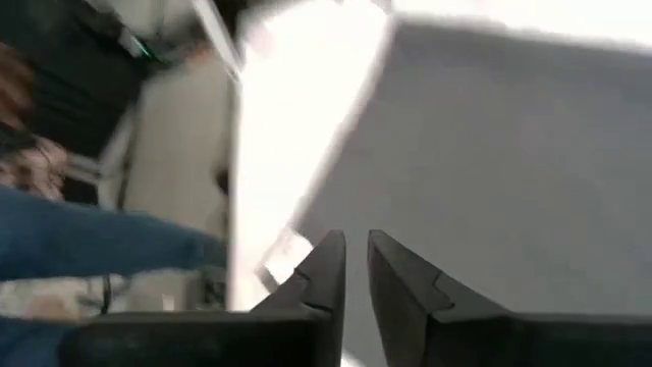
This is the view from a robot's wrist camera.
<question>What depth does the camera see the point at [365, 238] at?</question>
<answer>The depth is 32.6 cm.</answer>
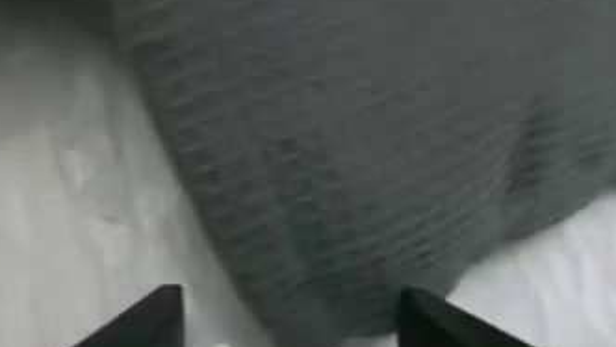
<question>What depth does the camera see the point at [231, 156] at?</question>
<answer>The depth is 10.5 cm.</answer>
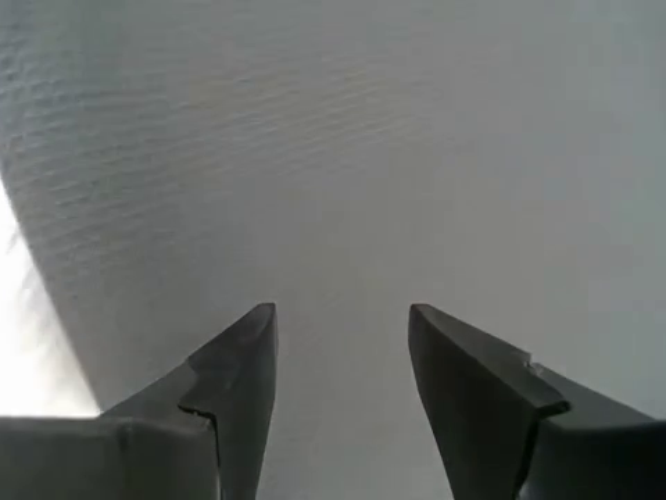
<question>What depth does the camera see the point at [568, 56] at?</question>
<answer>The depth is 22.6 cm.</answer>
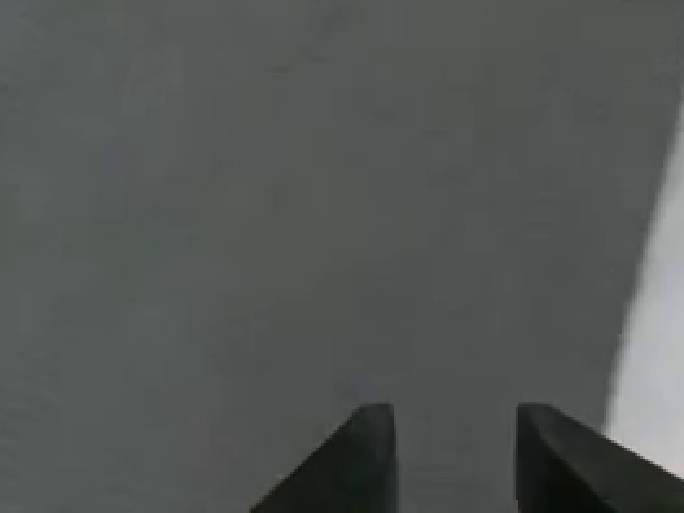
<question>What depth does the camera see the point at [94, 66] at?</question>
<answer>The depth is 19.0 cm.</answer>
